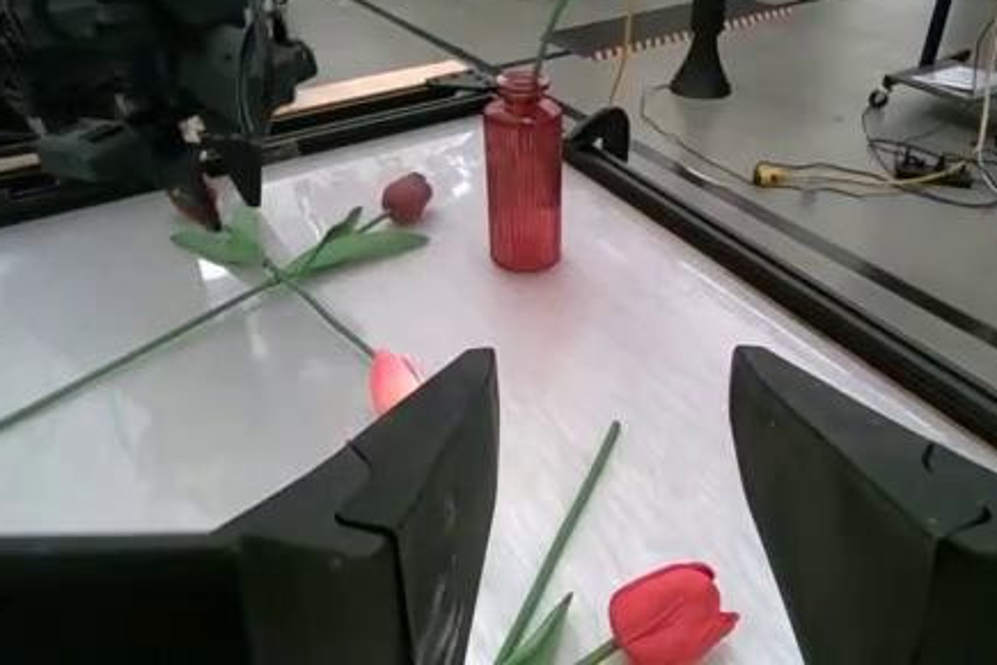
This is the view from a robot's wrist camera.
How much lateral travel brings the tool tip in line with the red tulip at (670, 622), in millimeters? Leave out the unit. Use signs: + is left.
-37
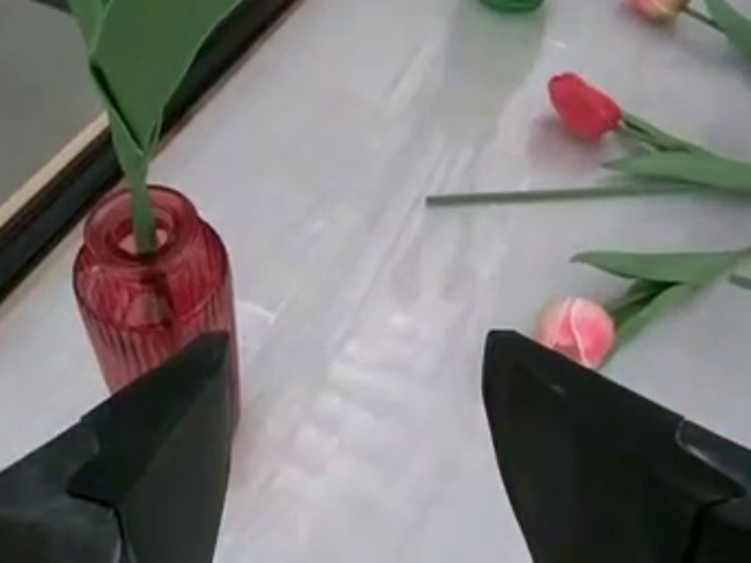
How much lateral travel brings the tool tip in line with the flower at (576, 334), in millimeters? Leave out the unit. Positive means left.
-113
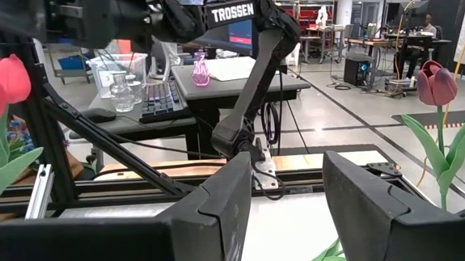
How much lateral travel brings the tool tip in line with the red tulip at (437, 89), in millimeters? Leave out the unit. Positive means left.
-164
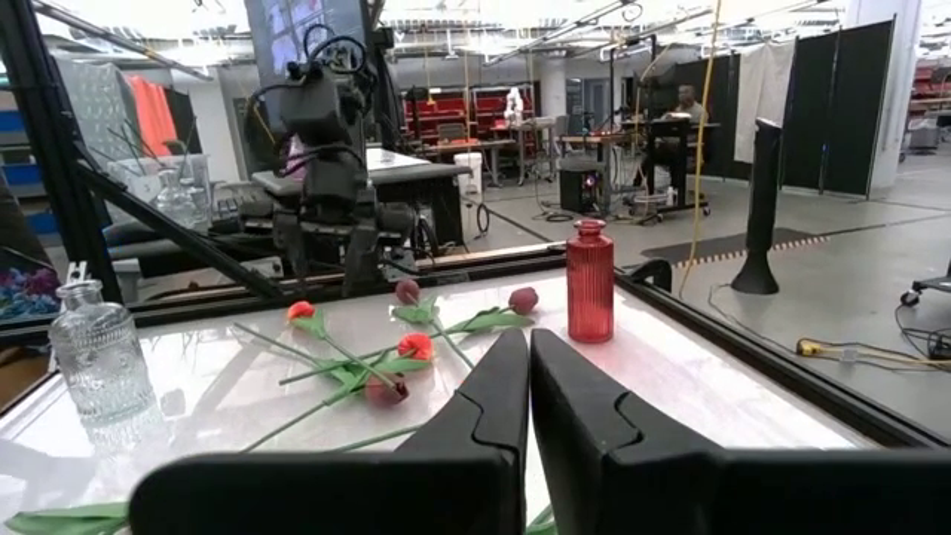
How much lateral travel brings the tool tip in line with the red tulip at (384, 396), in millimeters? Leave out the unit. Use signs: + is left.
+99
